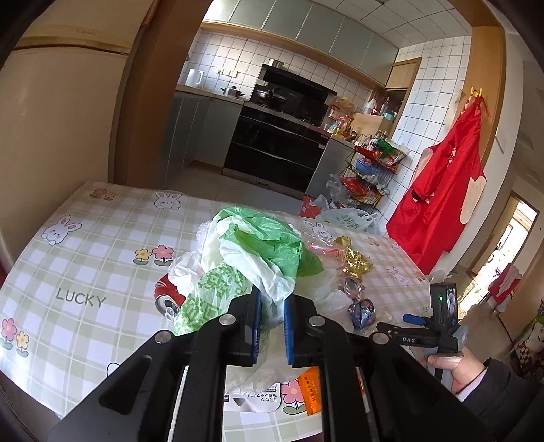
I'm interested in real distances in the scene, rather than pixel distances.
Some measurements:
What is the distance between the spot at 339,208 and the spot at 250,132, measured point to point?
roughly 44 inches

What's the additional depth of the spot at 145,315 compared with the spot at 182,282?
Just about 4 inches.

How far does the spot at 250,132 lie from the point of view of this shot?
75 inches.

